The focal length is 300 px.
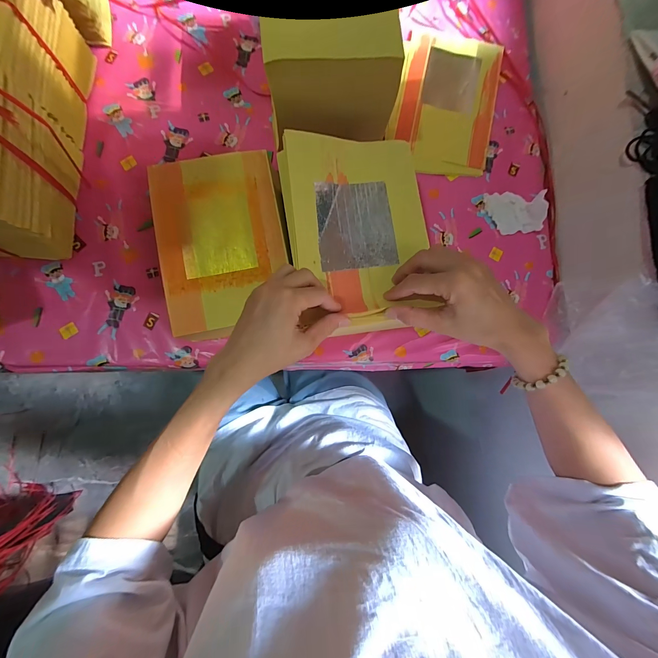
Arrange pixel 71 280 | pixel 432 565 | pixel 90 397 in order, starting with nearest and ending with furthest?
pixel 432 565
pixel 71 280
pixel 90 397

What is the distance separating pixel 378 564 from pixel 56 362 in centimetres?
47.3

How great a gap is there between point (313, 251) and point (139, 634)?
365mm

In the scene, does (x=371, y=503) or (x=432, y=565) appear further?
(x=371, y=503)

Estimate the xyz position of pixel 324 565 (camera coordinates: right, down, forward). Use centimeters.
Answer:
(-0.3, 16.7, 21.4)

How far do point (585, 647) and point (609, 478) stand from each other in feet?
0.555

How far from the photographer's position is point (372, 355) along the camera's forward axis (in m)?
0.450

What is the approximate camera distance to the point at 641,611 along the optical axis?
0.193 m

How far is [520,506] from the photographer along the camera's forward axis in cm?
33.1

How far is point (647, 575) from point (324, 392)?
1.465ft

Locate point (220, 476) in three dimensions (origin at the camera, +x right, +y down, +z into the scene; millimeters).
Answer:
(-180, 245, 503)

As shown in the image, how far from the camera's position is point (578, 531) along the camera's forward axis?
273mm

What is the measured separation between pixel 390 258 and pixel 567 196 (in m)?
0.344

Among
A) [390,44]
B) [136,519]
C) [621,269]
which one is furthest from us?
[621,269]

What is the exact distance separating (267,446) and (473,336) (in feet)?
1.303

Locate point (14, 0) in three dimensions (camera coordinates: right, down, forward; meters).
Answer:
(-0.350, -0.366, 0.338)

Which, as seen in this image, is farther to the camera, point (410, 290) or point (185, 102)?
point (185, 102)

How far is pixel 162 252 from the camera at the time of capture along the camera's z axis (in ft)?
1.257

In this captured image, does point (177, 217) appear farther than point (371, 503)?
Yes

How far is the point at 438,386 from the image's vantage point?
2.856 feet

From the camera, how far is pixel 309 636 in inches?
6.78

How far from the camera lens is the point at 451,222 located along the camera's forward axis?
47.9 cm

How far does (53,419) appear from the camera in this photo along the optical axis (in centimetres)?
105.2
